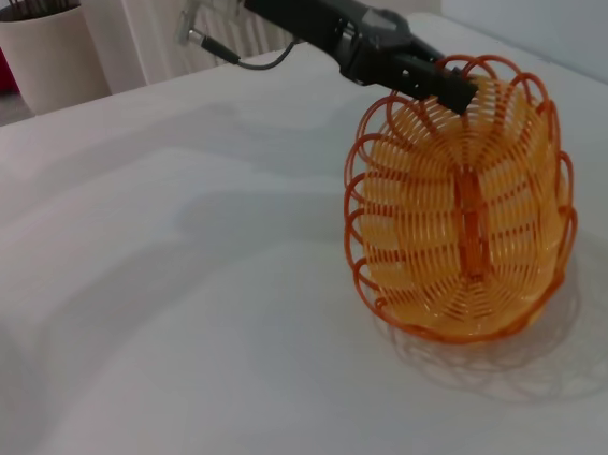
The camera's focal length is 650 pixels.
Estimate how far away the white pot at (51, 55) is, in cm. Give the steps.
True size ≈ 23.3 cm
Edge pixels: (13, 73), (93, 44)
Size in the image = √((93 - 13)² + (73 - 44)²) = 85 px
Depth = focal length × true size / size in the image = 650 × 23.3 / 85 = 178.2 cm
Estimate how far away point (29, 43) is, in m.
1.749
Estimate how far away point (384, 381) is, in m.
0.342
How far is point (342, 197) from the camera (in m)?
0.501
